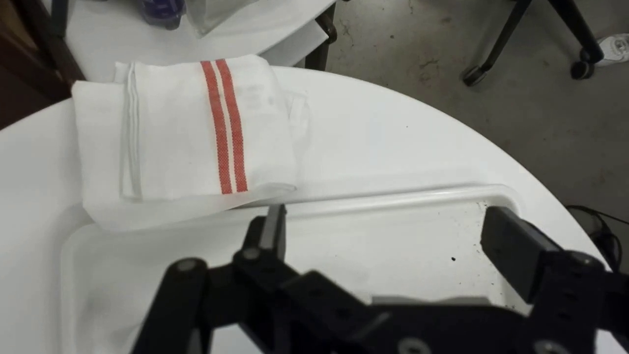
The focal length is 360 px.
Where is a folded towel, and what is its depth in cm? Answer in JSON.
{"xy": [172, 132], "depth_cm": 32.5}
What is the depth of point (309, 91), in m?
0.401
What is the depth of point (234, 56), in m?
0.612
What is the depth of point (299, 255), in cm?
36.5
